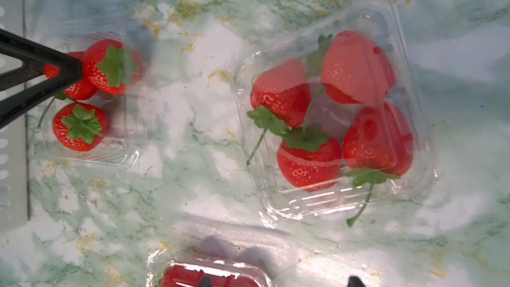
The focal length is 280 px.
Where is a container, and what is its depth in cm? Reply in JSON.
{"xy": [335, 71], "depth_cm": 15.3}
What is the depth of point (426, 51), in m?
0.17
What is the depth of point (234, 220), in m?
0.22
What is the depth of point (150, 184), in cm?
24.7
